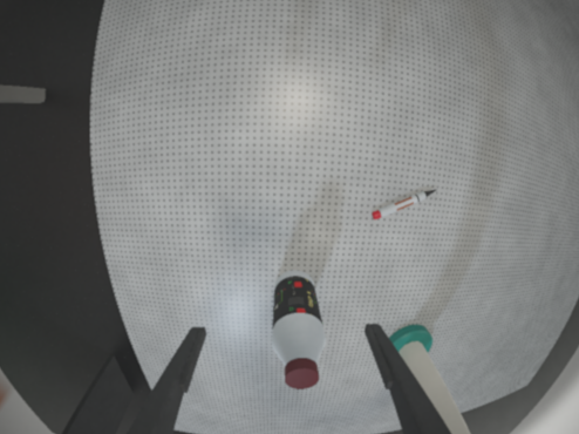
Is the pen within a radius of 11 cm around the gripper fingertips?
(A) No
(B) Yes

A

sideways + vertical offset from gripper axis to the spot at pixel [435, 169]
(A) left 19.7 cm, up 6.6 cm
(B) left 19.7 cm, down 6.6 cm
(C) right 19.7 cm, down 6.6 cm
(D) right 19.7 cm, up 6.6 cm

D

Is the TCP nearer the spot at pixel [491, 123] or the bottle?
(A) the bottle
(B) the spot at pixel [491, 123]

A

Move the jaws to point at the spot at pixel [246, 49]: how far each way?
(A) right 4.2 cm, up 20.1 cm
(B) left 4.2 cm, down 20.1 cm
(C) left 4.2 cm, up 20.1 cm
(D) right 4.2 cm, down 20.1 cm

C

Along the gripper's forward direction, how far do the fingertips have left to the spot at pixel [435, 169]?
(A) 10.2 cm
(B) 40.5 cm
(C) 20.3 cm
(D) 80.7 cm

C

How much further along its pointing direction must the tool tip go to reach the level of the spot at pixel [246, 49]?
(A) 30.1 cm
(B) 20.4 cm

B

